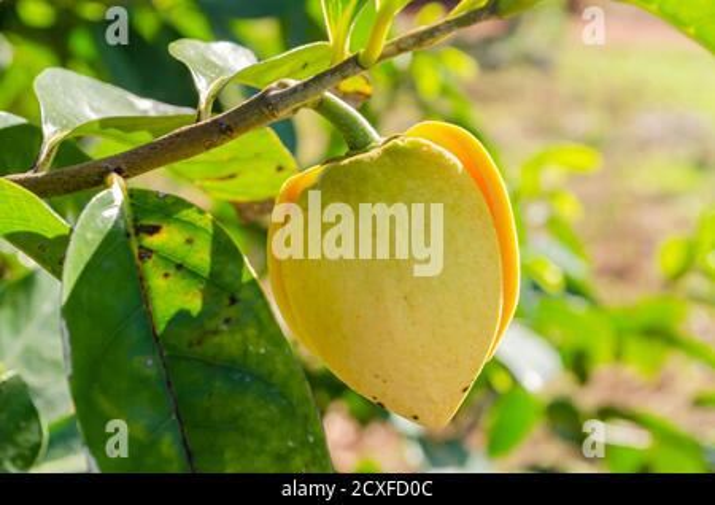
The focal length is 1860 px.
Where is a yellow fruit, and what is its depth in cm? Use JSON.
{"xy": [399, 294], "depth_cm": 24.2}
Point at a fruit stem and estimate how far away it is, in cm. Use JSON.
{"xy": [347, 123], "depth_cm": 25.9}
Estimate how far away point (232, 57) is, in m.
0.290
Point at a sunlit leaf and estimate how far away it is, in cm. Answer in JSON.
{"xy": [180, 346], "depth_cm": 24.2}
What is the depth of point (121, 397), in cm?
23.2
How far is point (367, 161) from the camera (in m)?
0.250
